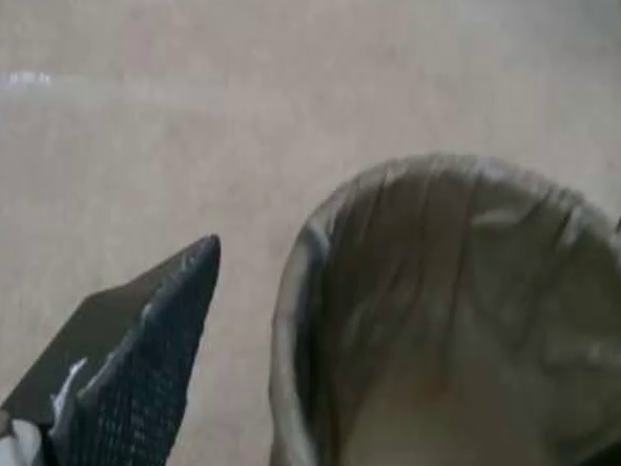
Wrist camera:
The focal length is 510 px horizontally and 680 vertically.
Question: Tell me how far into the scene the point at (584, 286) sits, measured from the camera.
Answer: Approx. 31.8 cm

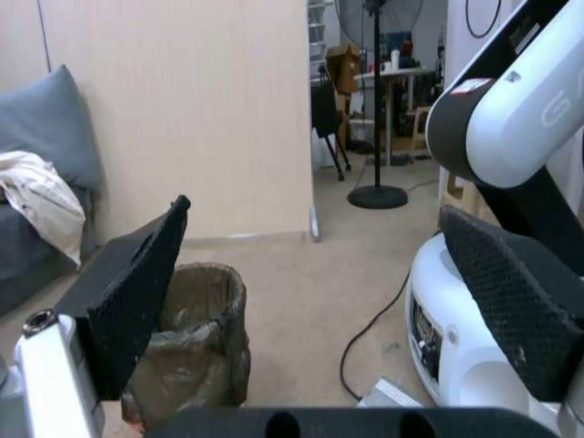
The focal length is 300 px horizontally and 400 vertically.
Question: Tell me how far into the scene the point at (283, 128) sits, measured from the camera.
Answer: Approx. 148.6 cm

